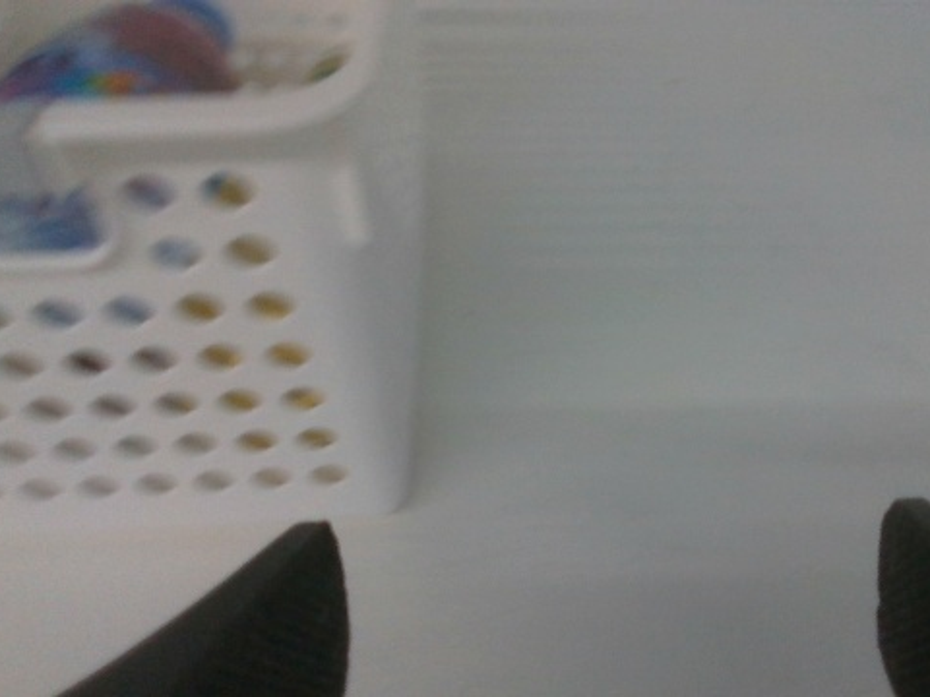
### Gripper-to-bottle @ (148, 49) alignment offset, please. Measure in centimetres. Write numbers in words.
Left by fourteen centimetres and up by six centimetres.

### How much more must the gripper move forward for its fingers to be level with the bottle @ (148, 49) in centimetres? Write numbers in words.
Nineteen centimetres.

